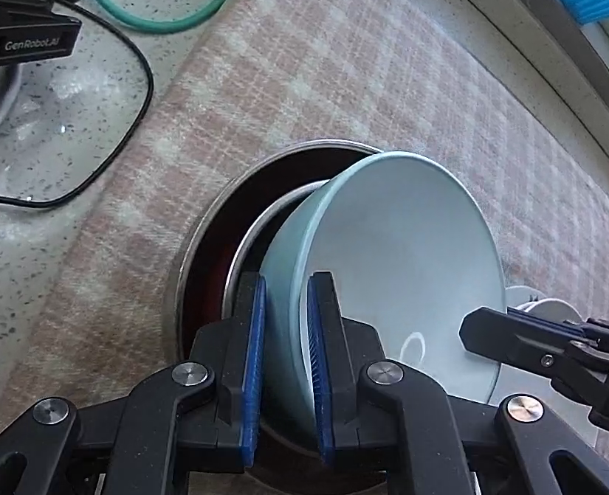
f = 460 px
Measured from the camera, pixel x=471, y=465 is 7.2 cm away.
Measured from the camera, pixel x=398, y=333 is 18.6 cm away.
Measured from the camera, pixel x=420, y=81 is 32.2 cm away.
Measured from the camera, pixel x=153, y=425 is 6.8 cm away.
